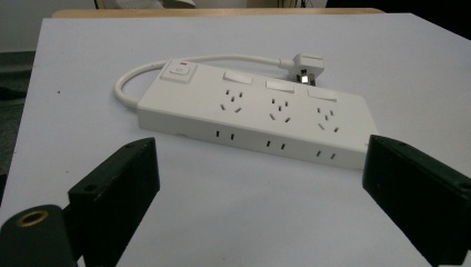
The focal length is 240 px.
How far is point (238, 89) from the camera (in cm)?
23.4
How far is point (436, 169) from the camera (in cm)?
7.1
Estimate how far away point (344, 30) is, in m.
0.468
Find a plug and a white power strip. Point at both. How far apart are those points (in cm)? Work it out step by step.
Plug: pixel (304, 66), depth ≈ 28.1 cm
White power strip: pixel (256, 115), depth ≈ 21.1 cm
Offset in the image plane ≈ 8.9 cm
Depth offset = 28.1 - 21.1 = 7.0 cm
Distance = √(offset in the image plane² + depth offset²) = √(8.9² + 7.0²) = 11.3 cm
